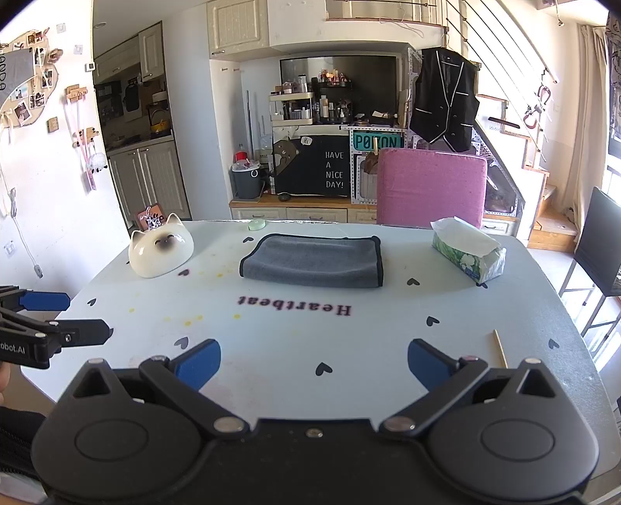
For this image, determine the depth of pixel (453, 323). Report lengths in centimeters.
Around 46.7 cm.
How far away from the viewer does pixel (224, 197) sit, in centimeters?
237.9 cm from the camera.
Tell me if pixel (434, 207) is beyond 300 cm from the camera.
no
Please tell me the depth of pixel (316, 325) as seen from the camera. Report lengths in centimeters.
49.4 cm from the camera.
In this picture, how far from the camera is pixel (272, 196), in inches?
That's 95.9 in.
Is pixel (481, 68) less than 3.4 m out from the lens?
yes
